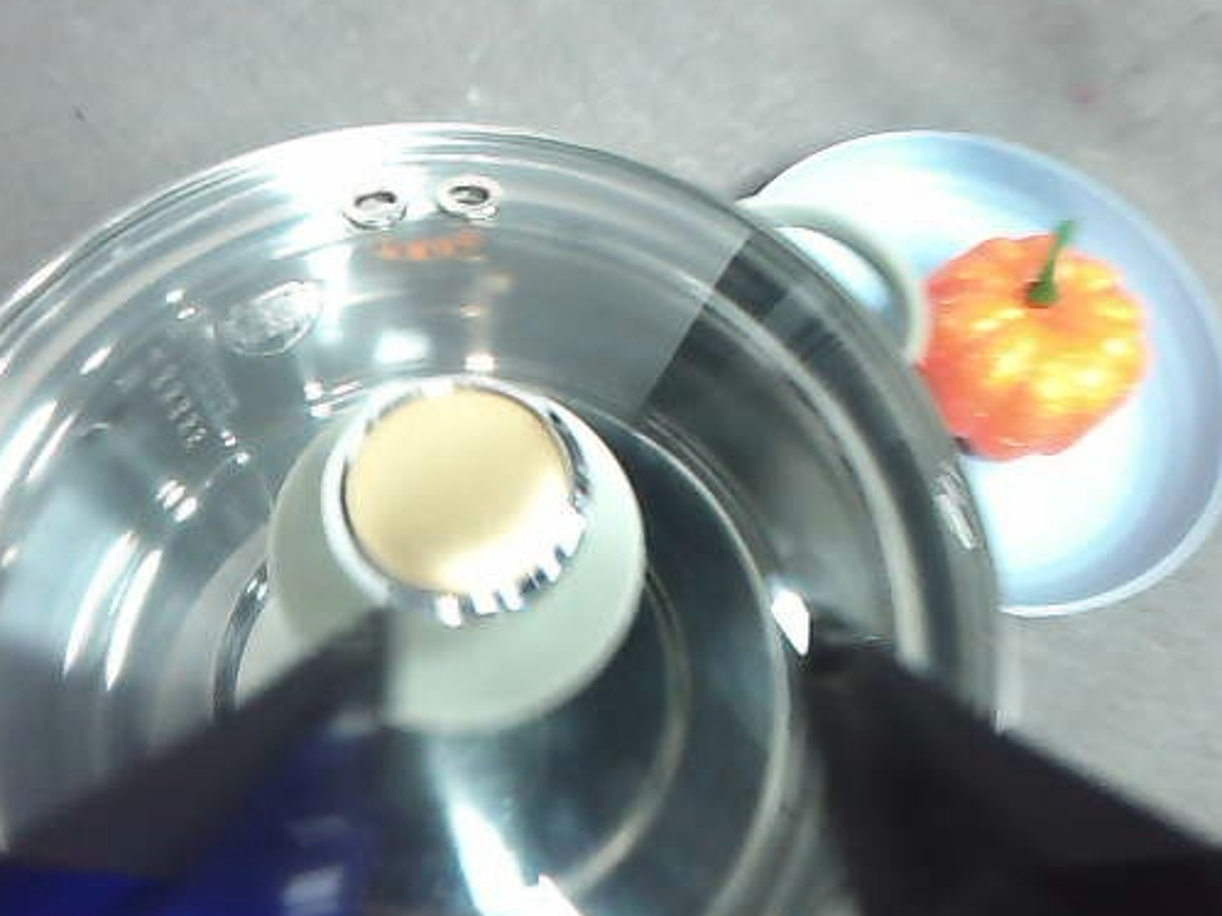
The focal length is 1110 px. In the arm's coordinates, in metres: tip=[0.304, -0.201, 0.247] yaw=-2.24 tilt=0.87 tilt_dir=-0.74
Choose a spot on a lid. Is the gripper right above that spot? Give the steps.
Lid: at (498, 393)
Where the gripper would land: (540, 882)
Error right in the image ≈ -0.013 m
Error up in the image ≈ 0.057 m
Image right, in the arm's axes = (cos(yaw), sin(yaw)) = (cos(-2.24), sin(-2.24)) = (-0.620, -0.784)
Image up, in the arm's axes = (-sin(yaw), cos(yaw)) = (0.784, -0.620)
Move = error right * image right + error up * image up = -0.013 * (-0.620, -0.784) + 0.057 * (0.784, -0.620) = (0.053, -0.025) m
Goal = tip + move = (0.304, -0.201) + (0.053, -0.025) = (0.357, -0.226) m
Distance to move = sqrt(0.053^2 + (-0.025)^2) = 0.059 m
Lined up (within 0.02 m)? 0.059 >= 0.02, so no
